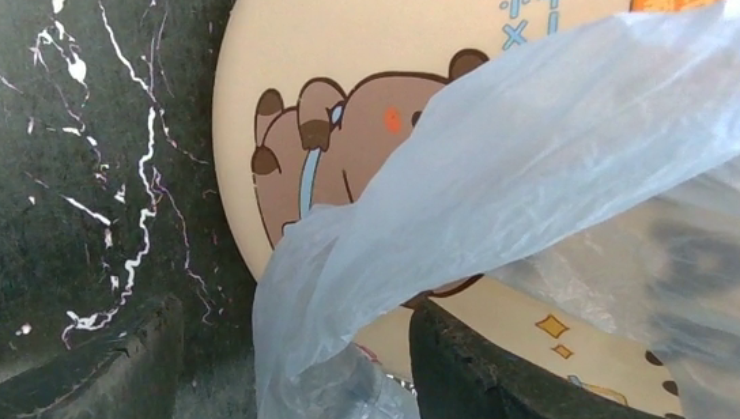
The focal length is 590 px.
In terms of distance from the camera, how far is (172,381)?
0.127m

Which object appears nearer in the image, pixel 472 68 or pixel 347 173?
pixel 472 68

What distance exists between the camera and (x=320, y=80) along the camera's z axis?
0.165m

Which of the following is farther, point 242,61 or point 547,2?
point 242,61

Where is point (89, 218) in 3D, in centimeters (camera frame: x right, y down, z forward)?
(-9.1, 0.3, 18.1)

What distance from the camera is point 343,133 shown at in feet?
0.525

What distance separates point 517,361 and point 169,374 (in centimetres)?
7.5

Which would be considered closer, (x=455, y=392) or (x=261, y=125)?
(x=455, y=392)

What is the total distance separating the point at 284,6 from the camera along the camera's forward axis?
0.180 m

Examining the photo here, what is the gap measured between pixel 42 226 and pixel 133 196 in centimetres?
3.3

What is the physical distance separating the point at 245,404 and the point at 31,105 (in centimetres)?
14.3

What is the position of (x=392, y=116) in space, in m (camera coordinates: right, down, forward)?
(0.005, -0.023, 0.149)

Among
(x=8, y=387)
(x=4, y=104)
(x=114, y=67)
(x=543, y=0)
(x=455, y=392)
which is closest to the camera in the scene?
(x=8, y=387)

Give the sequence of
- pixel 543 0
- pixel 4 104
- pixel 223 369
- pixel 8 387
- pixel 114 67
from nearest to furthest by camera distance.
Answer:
pixel 8 387, pixel 543 0, pixel 4 104, pixel 114 67, pixel 223 369

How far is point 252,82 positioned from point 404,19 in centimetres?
6.0

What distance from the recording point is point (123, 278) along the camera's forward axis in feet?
0.627

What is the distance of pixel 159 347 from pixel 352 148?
0.072 m

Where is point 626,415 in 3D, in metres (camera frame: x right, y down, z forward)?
(0.033, 0.027, 0.078)

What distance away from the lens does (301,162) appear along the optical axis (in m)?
0.173

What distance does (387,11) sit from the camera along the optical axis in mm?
152

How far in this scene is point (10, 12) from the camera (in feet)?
0.524

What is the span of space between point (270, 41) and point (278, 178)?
0.042 m

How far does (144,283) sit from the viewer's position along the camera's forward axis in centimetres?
19.8
